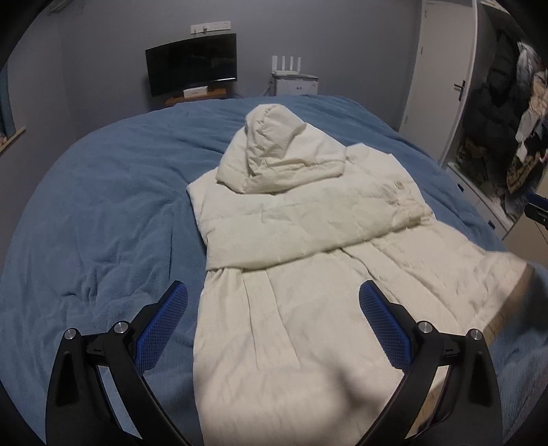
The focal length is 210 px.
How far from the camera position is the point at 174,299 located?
9.7cm

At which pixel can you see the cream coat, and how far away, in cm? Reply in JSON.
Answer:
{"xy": [308, 309], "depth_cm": 23.2}

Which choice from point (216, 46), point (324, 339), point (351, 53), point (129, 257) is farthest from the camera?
point (351, 53)

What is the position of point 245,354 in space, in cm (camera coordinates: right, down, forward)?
(-2.7, 13.0, 18.5)

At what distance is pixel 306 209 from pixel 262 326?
22.1 cm

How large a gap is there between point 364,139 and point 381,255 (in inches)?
18.18

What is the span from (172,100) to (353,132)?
1353 mm

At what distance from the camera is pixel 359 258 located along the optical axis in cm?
29.8

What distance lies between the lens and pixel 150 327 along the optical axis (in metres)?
0.070

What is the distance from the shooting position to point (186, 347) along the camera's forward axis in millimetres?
219

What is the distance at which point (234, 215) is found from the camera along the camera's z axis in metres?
0.369

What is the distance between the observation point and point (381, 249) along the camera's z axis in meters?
0.310

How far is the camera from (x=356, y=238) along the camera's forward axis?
1.110 feet

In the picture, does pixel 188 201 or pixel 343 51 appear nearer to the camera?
pixel 188 201

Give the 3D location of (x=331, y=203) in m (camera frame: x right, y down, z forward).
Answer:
(0.107, -0.040, 0.375)

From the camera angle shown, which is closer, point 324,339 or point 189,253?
point 324,339

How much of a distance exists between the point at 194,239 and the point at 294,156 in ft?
0.883

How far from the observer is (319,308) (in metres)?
0.231

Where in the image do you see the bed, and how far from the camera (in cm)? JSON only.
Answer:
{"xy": [103, 213], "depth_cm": 37.7}
